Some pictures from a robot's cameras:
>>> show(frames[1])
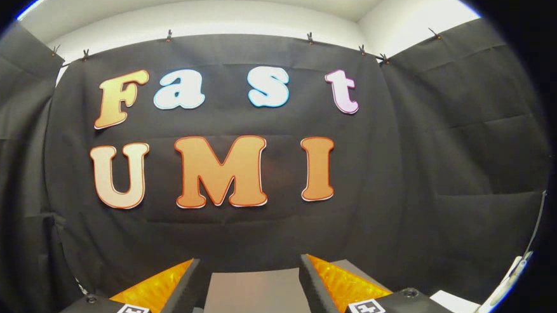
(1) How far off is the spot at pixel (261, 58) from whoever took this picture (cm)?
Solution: 95.4
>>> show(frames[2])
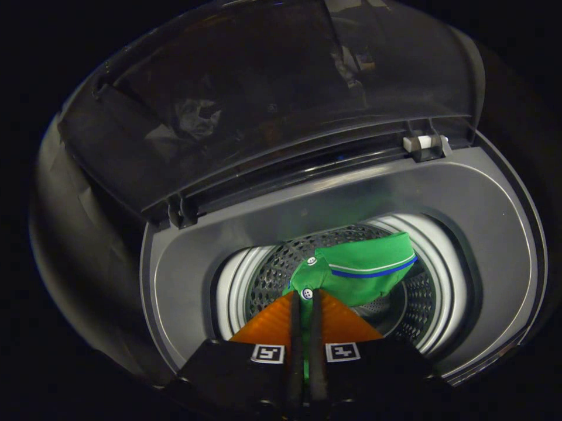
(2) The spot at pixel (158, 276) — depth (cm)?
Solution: 15.8
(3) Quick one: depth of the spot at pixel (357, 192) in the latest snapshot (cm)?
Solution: 14.0
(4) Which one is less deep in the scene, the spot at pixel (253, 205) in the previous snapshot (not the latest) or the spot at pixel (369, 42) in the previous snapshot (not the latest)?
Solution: spot at pixel (253, 205) in the previous snapshot (not the latest)
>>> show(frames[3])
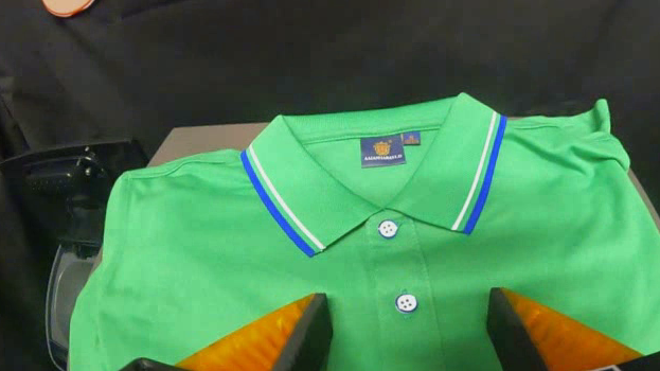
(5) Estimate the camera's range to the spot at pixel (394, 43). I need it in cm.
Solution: 56.4
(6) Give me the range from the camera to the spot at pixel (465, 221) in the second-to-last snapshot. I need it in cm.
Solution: 11.0
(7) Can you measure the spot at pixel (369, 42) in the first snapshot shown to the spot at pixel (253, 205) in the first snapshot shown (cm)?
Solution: 163.0
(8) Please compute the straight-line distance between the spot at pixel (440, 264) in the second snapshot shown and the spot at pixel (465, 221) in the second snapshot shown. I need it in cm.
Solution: 5.9
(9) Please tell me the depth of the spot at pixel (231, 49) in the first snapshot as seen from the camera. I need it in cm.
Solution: 92.4
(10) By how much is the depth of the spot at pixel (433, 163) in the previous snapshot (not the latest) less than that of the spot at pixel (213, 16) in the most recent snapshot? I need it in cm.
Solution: 44.4
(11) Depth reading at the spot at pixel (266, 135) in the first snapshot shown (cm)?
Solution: 89.0
